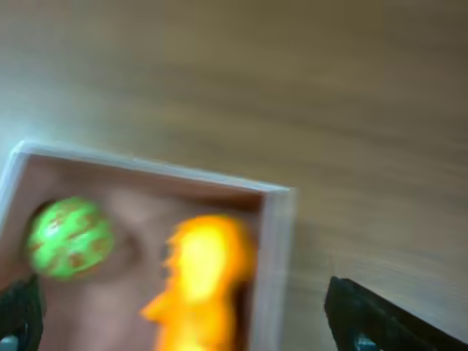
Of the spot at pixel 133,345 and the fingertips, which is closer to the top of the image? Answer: the fingertips
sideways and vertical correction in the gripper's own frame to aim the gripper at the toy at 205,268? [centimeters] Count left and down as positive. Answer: (-0.8, 8.6)
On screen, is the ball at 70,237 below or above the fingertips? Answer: above
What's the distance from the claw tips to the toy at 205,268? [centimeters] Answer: 13.9
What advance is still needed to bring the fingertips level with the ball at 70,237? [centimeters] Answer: 12.6
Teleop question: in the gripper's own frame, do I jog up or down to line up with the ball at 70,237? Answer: down
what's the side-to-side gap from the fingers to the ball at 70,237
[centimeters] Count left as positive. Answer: 9.4
